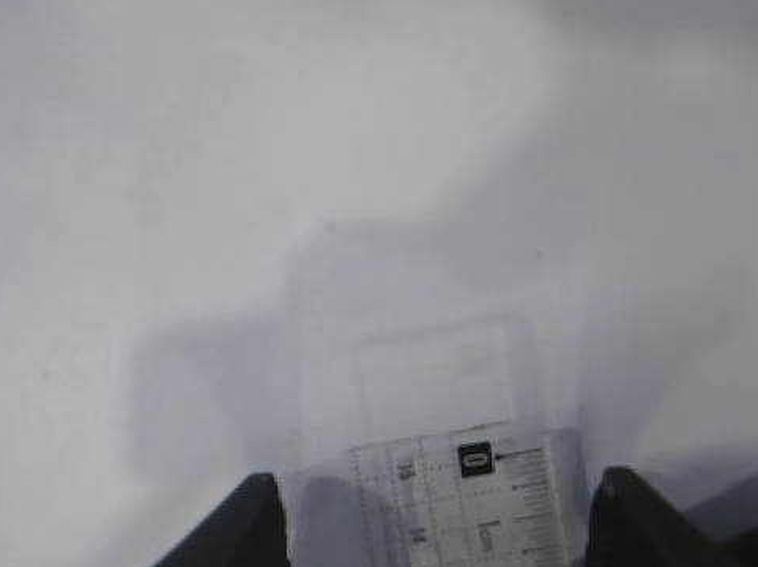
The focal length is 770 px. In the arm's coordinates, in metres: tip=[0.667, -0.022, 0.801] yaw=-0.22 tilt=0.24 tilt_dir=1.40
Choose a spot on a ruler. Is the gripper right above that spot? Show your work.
Ruler: pixel (468, 534)
Going straight down, the gripper lands at: (431, 473)
Error right in the picture ≈ 0.007 m
Error up in the picture ≈ -0.011 m
Picture right, in the arm's axes = (cos(yaw), sin(yaw)) = (cos(-0.22), sin(-0.22)) = (0.976, -0.218)
Picture up, in the arm's axes = (-sin(yaw), cos(yaw)) = (0.218, 0.976)
Move = error right * picture right + error up * picture up = 0.007 * (0.976, -0.218) + (-0.011) * (0.218, 0.976) = (0.004, -0.012) m
New position = tip + move = (0.667, -0.022) + (0.004, -0.012) = (0.671, -0.034) m
Length of the move = sqrt(0.004^2 + (-0.012)^2) = 0.013 m
Lined up (within 0.02 m)? 0.013 < 0.02, so yes
